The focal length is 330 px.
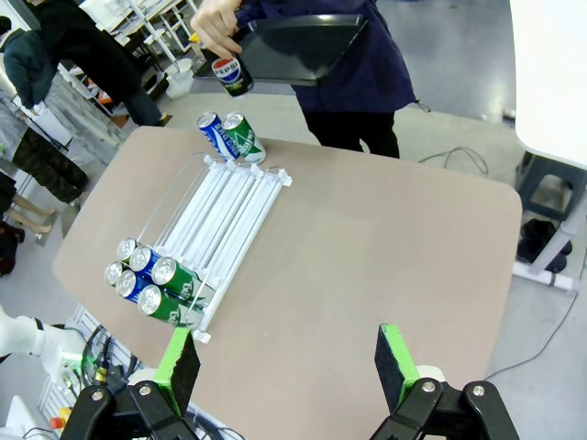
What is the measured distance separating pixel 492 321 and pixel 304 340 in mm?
314

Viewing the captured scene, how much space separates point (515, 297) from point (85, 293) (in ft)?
5.195

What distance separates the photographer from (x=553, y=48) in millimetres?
661

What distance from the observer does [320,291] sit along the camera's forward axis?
0.576 m

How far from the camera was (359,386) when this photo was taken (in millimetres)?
479

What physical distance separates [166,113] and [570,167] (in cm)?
289.3

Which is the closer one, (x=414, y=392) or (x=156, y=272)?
(x=414, y=392)

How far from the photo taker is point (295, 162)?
2.396 ft

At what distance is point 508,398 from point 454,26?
259.5cm

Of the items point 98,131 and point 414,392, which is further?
point 98,131

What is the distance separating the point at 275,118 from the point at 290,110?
0.114 m

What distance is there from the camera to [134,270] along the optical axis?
1.815 feet

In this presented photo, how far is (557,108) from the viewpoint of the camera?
0.578 m

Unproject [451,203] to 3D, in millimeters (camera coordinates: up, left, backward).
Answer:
(44, -289, -567)

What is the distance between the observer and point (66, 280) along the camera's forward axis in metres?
0.840

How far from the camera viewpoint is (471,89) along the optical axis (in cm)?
177.7

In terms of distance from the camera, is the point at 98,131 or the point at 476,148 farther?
the point at 98,131

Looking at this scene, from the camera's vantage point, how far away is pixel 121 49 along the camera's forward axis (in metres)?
2.000

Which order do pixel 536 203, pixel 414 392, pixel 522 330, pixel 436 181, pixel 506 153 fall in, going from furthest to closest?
pixel 506 153 → pixel 536 203 → pixel 522 330 → pixel 436 181 → pixel 414 392

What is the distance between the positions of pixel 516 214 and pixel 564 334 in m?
1.026

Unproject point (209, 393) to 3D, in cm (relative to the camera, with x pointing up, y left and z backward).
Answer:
(-30.4, 15.5, -55.0)

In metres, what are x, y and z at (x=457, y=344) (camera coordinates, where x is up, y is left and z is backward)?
(-0.181, -0.254, -0.457)

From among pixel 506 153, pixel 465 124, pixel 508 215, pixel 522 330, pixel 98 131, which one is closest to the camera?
pixel 508 215
